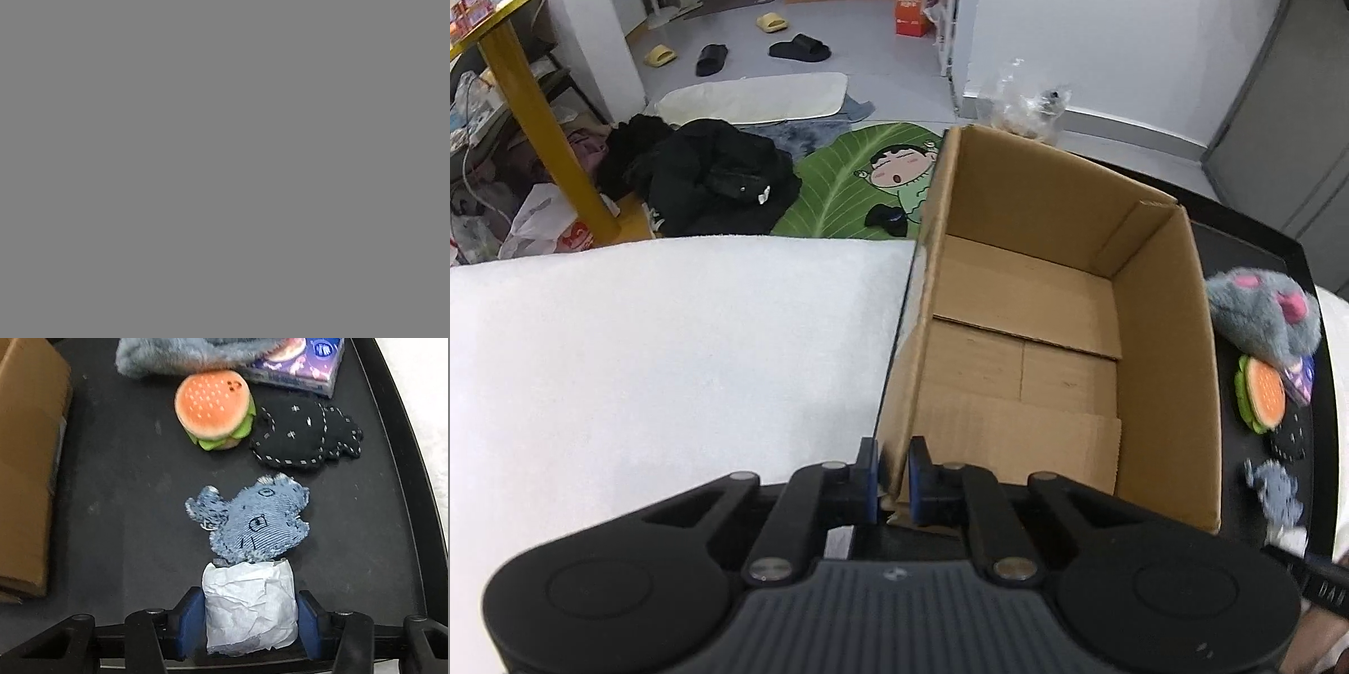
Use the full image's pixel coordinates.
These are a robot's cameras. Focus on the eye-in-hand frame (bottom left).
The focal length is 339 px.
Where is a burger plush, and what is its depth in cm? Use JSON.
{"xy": [215, 409], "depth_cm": 19.4}
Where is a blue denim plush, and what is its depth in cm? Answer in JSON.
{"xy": [254, 523], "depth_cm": 17.5}
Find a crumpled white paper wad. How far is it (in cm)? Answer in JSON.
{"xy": [248, 608], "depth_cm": 12.4}
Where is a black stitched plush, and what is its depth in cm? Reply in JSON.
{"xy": [307, 435], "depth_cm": 19.6}
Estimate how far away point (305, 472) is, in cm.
20.4
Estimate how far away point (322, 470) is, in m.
0.202
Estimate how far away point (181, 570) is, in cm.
19.4
